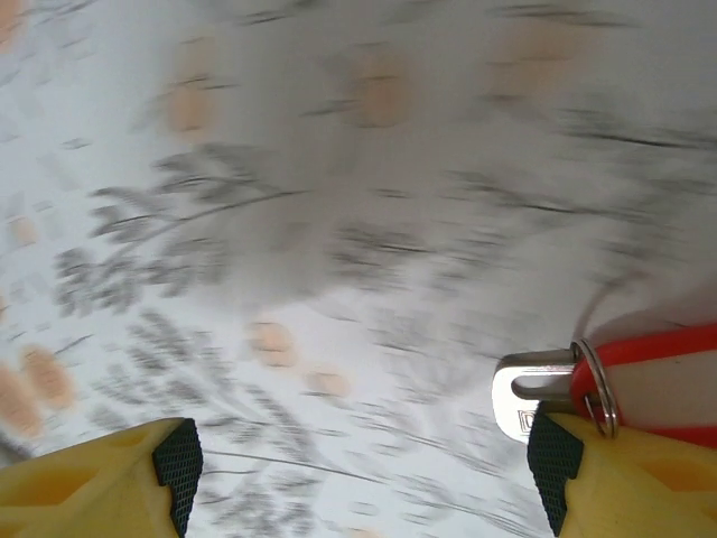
1. Looking at this photo, what's the depth of the red key at pixel (649,343)?
A. 3.9 centimeters
B. 7.8 centimeters
B. 7.8 centimeters
2. Check whether the distance from the camera to the surface at (57,365) is below 10 centimeters.
A. No
B. Yes
A. No
3. Let me check the distance from the red key at pixel (649,343) to the surface at (388,491).
A. 7.7 centimeters
B. 3.5 centimeters
A. 7.7 centimeters
